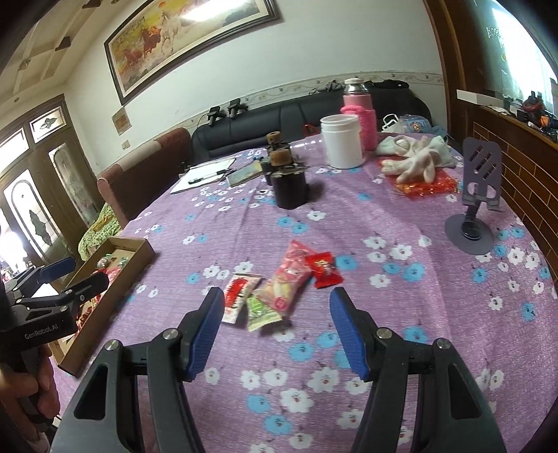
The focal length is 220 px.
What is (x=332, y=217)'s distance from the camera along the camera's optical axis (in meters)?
0.30

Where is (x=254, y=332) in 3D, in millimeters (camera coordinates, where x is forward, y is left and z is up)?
(198, 24, -98)

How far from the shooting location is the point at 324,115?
124.1 centimetres

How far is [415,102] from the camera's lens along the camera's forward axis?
1.01 meters

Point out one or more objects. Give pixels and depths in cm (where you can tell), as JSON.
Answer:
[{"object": "white-red packet", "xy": [239, 293], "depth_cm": 22.6}, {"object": "long pink packet", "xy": [288, 279], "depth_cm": 21.7}, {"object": "green candy", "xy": [262, 310], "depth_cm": 19.4}, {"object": "purple phone stand", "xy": [480, 195]}, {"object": "white jar", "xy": [344, 141], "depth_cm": 38.0}, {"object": "box", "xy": [140, 260], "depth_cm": 32.9}]

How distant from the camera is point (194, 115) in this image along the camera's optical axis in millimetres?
1639

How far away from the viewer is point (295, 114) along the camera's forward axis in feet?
4.21

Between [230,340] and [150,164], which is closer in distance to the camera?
[230,340]

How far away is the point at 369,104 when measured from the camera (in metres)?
0.40

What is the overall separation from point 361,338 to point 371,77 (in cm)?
173.4

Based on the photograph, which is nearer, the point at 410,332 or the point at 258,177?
the point at 410,332

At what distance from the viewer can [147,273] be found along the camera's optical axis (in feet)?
1.06

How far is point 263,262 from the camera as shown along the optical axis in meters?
0.27

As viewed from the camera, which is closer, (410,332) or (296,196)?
(410,332)

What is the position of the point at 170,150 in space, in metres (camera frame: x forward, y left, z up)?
(1.544, 0.903, 0.706)

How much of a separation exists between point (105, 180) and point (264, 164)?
4.186 ft

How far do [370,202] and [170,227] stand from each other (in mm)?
396

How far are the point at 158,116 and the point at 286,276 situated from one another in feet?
7.50
